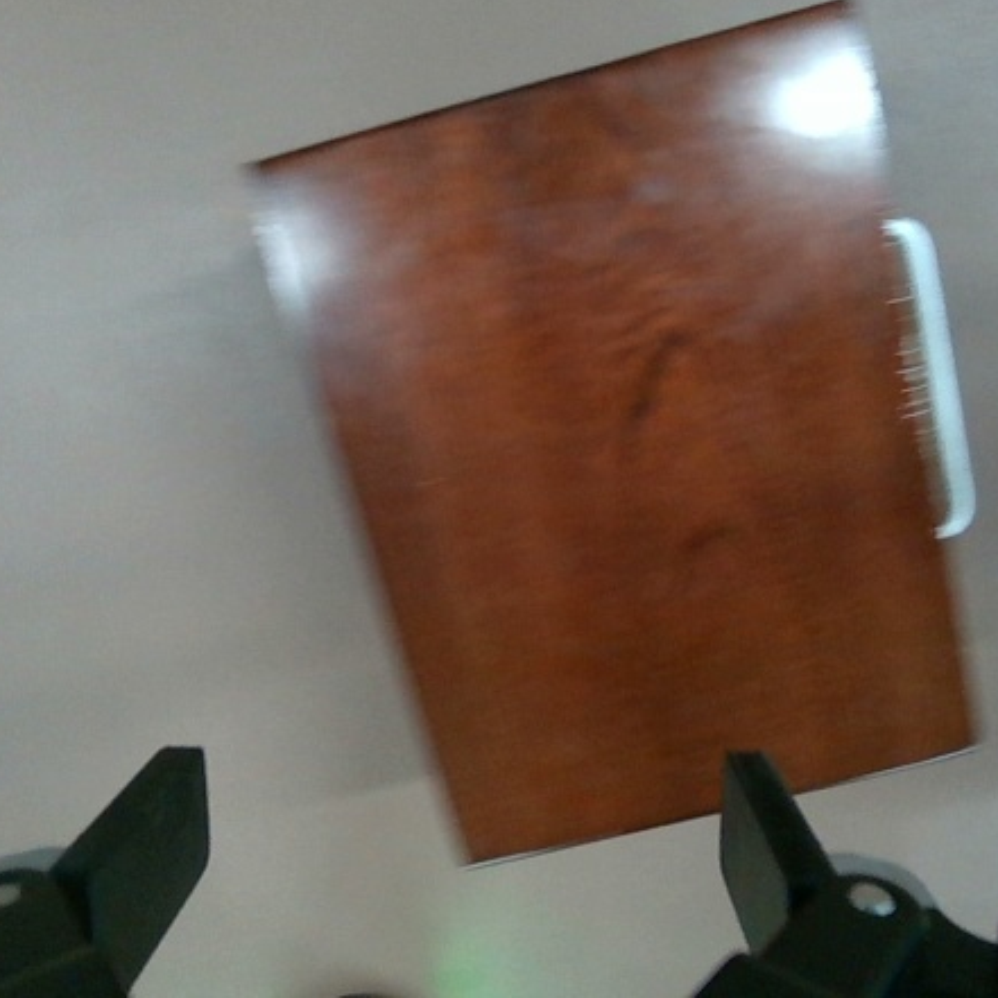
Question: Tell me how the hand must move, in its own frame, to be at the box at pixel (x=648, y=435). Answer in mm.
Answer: You'd move 67 mm right, 55 mm up and 227 mm forward.

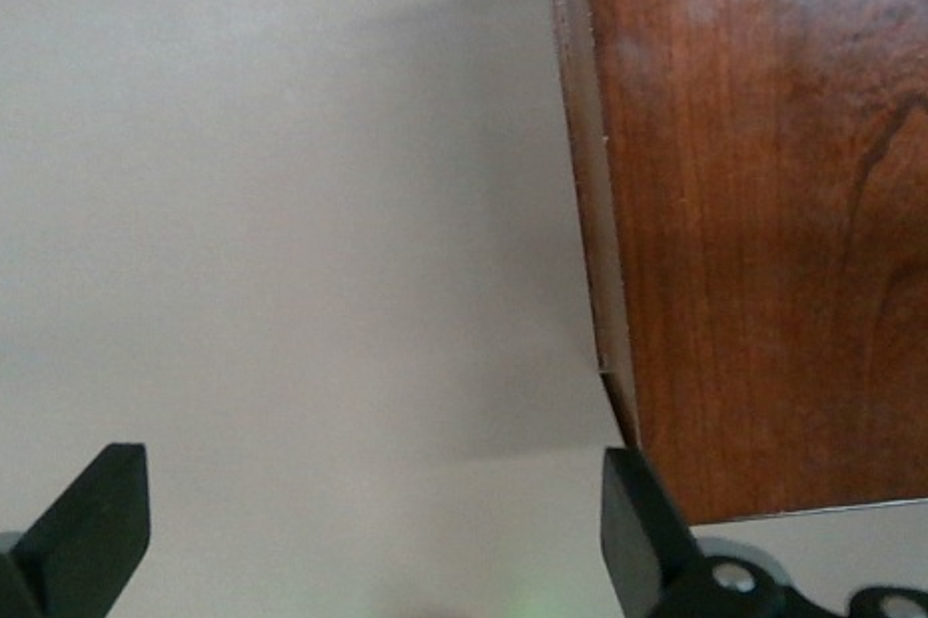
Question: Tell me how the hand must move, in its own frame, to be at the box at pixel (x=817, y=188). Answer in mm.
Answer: You'd move 215 mm right, 45 mm up and 242 mm forward.

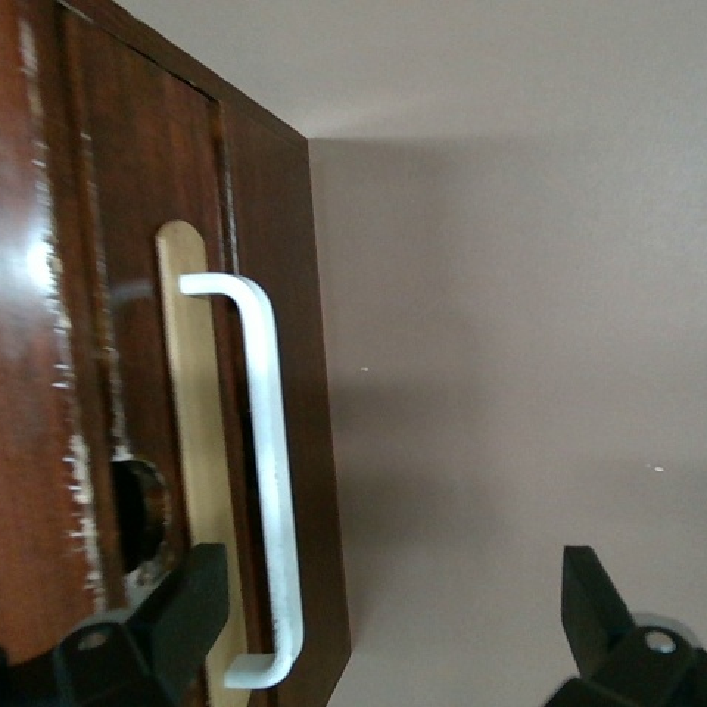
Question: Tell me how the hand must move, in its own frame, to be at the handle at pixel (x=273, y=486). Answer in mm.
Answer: You'd move 49 mm left, 10 mm up and 50 mm forward.

